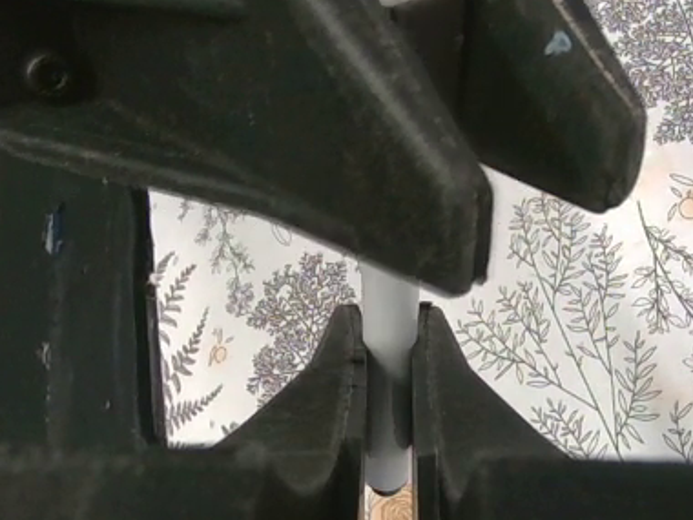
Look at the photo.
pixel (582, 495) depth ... 3.3 centimeters
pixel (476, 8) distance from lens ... 8.7 centimeters
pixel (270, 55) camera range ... 7.4 centimeters
